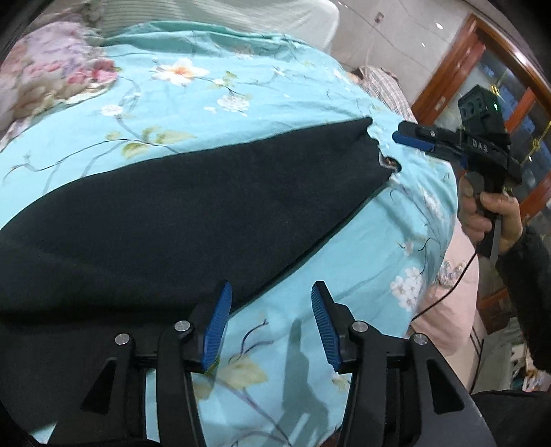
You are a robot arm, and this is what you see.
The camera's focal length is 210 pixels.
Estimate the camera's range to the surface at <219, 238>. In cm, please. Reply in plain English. 15.8 cm, roughly.
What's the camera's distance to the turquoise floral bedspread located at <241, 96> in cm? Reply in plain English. About 28.8 cm from the camera.
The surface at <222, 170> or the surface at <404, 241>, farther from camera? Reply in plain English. That's the surface at <404, 241>.
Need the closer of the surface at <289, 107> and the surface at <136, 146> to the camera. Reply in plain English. The surface at <136, 146>, by the look of it.
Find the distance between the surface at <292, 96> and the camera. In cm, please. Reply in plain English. That's 32.9 cm.
